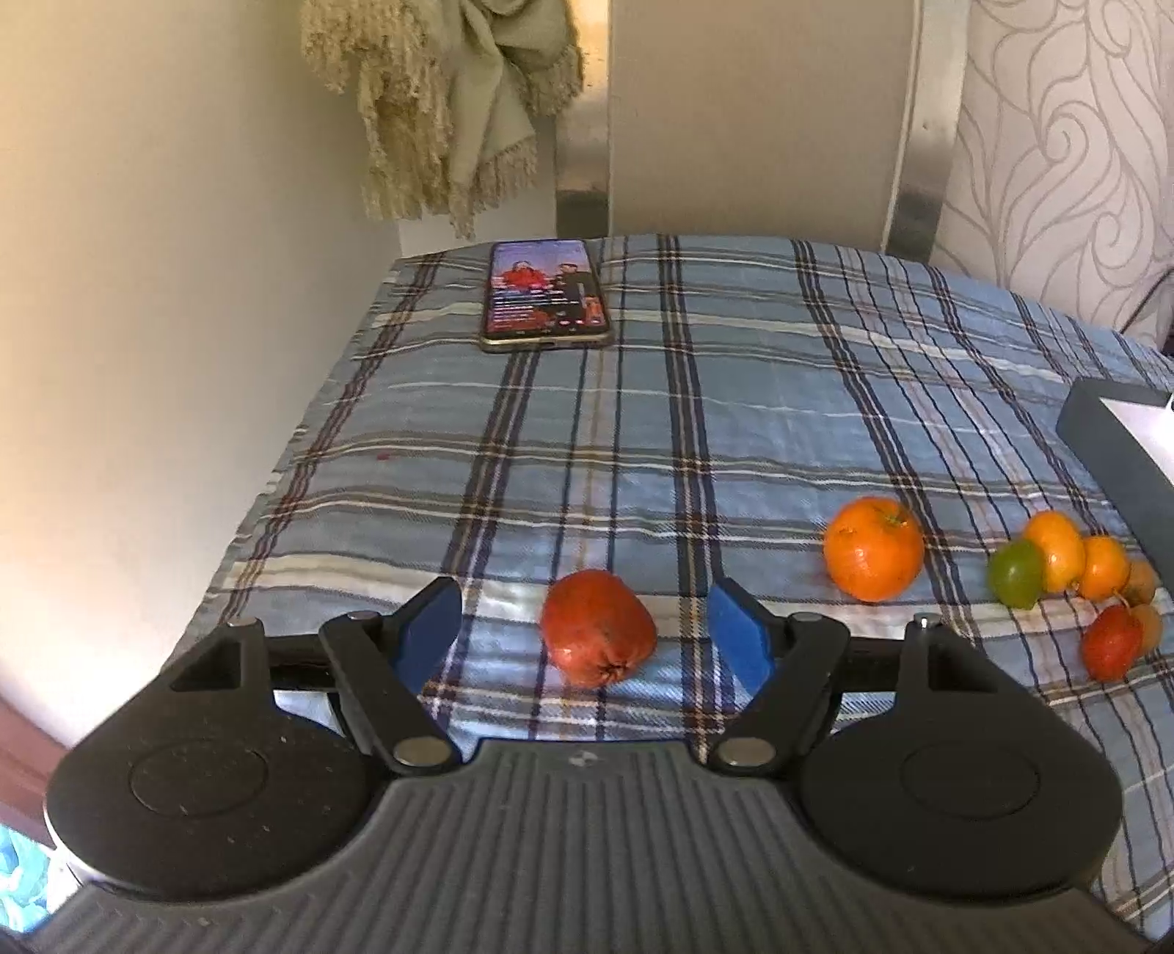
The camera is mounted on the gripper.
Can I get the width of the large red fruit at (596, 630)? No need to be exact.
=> 3 centimeters.
